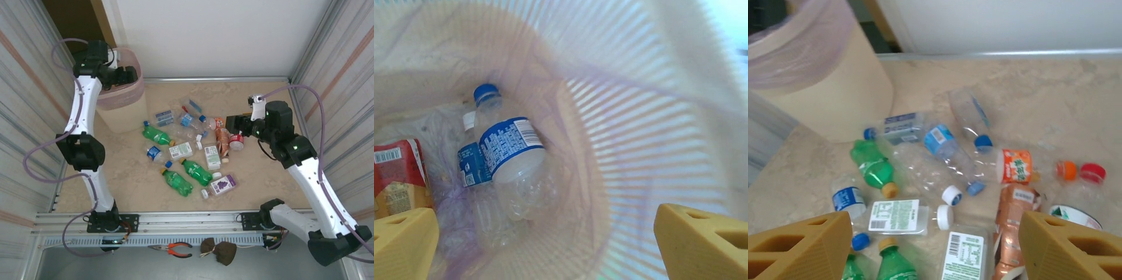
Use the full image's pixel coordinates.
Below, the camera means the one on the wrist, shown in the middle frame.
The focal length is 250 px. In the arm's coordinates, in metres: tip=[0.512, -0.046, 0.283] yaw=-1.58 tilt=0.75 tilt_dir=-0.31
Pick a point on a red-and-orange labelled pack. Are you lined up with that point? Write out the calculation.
Red-and-orange labelled pack: pixel (396, 178)
Where the gripper would land if lowered vertically: (500, 200)
Gap right in the picture ≈ -0.104 m
Gap up in the picture ≈ 0.020 m
Picture right, in the arm's axes = (cos(yaw), sin(yaw)) = (cos(-1.58), sin(-1.58)) = (-0.009, -1.000)
Picture up, in the arm's axes = (-sin(yaw), cos(yaw)) = (1.000, -0.009)
Move = gap right × picture right + gap up × picture up = -0.104 × (-0.009, -1.000) + 0.020 × (1.000, -0.009) = (0.021, 0.104) m
New position = tip + move = (0.512, -0.046) + (0.021, 0.104) = (0.533, 0.058) m
Length of the move = √(0.021² + 0.104²) = 0.106 m
Lined up (within 0.02 m)? 0.106 ≥ 0.02, so no
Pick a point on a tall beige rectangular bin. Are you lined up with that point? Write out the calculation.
Tall beige rectangular bin: pixel (646, 102)
Where the gripper would land if lowered vertically: (500, 200)
Gap right in the picture ≈ 0.051 m
Gap up in the picture ≈ 0.050 m
Picture right, in the arm's axes = (cos(yaw), sin(yaw)) = (cos(-1.58), sin(-1.58)) = (-0.009, -1.000)
Picture up, in the arm's axes = (-sin(yaw), cos(yaw)) = (1.000, -0.009)
Move = gap right × picture right + gap up × picture up = 0.051 × (-0.009, -1.000) + 0.050 × (1.000, -0.009) = (0.050, -0.051) m
New position = tip + move = (0.512, -0.046) + (0.050, -0.051) = (0.562, -0.097) m
Length of the move = √(0.050² + (-0.051)²) = 0.071 m
Lined up (within 0.02 m)? 0.071 ≥ 0.02, so no
